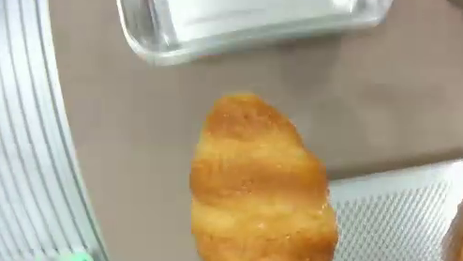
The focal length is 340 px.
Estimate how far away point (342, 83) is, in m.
0.276
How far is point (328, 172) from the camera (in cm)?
30.0
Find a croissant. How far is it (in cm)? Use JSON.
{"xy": [261, 216], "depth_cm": 9.3}
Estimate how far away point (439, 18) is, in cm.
25.9
